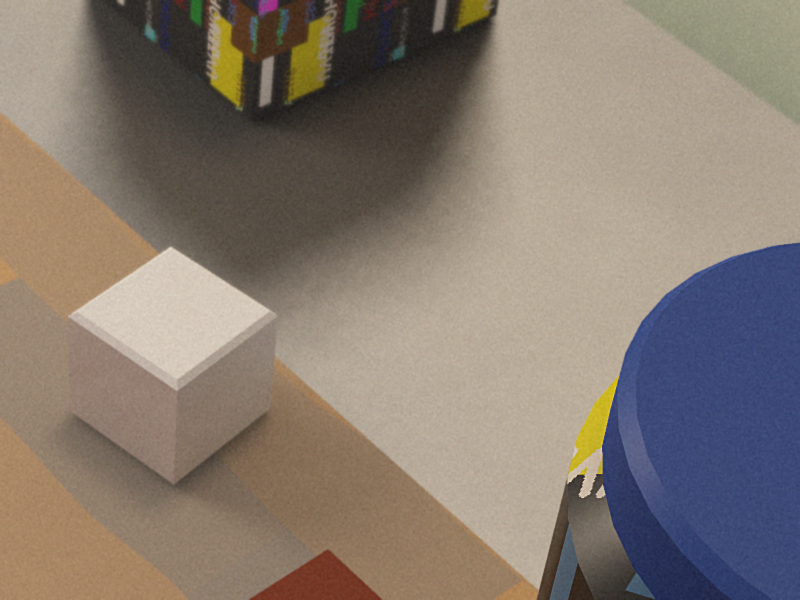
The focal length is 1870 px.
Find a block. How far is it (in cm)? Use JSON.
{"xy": [171, 363], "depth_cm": 38.6}
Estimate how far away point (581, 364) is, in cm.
44.8
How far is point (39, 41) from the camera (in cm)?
52.0
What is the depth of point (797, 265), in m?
0.263
